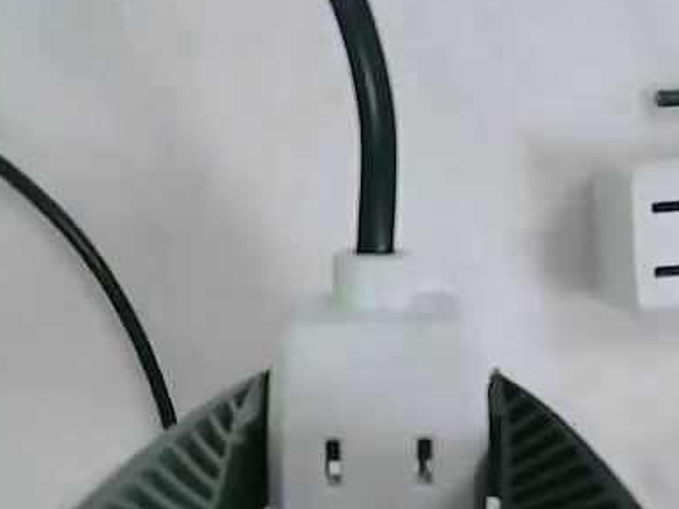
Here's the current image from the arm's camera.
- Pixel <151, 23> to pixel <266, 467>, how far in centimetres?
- 9.8cm
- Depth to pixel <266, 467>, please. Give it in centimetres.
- 11.8cm
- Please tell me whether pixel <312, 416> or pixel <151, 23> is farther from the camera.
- Pixel <151, 23>
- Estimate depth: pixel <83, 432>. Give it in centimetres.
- 17.6cm
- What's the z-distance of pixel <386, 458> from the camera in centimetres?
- 10.8cm
